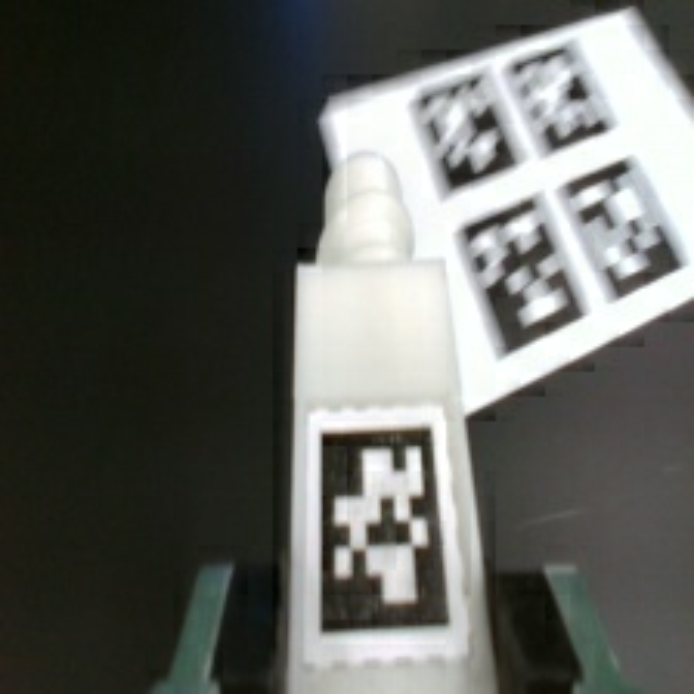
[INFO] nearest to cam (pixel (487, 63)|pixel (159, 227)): pixel (159, 227)
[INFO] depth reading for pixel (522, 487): 20.9 cm
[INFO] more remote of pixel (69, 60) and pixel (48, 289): pixel (69, 60)
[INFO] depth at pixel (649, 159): 28.4 cm
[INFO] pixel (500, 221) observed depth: 26.4 cm
